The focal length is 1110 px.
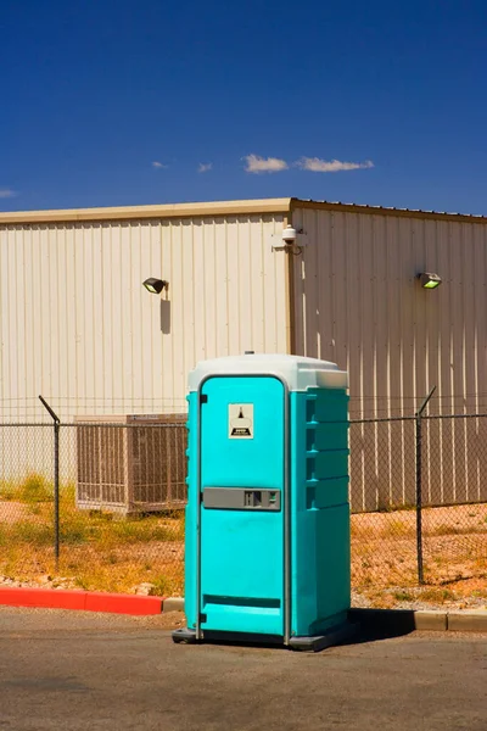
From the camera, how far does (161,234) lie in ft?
61.7

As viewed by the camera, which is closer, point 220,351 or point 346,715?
point 346,715

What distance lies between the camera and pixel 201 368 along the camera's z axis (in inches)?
353

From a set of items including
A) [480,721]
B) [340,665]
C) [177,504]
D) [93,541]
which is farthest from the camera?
[177,504]

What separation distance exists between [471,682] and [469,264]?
13.4 metres

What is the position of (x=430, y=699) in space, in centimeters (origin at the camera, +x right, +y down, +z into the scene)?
(118, 210, 701)

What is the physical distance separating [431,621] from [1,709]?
4.02 metres

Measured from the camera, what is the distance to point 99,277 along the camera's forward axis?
63.6ft

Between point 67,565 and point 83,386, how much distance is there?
24.0 feet

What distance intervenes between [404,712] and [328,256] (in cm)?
1216

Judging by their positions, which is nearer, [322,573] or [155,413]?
[322,573]

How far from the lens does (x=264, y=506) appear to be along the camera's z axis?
874 cm

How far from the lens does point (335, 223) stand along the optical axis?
18.4 metres

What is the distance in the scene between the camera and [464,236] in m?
19.9

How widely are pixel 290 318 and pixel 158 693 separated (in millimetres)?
10908

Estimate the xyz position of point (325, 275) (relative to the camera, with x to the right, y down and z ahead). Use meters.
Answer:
(1.34, -1.46, 18.22)

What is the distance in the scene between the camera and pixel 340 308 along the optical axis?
1838 cm

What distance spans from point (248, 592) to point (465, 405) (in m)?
11.6

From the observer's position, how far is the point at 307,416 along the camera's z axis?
28.7 feet

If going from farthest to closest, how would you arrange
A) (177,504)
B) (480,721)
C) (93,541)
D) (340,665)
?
(177,504)
(93,541)
(340,665)
(480,721)

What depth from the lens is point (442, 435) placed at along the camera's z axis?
758 inches

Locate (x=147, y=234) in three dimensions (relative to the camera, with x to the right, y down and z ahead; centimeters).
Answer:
(-162, -222, 1892)
